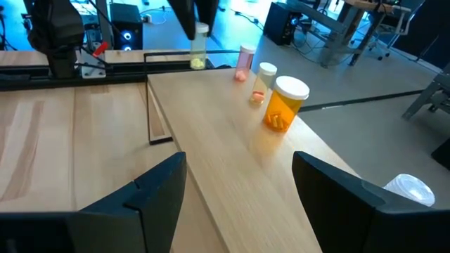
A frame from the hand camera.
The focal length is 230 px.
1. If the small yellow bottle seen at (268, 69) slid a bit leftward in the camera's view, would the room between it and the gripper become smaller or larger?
smaller
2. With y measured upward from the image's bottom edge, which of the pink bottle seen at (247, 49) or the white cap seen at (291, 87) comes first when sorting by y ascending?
the white cap
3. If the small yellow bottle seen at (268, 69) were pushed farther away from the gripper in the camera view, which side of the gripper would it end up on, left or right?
right
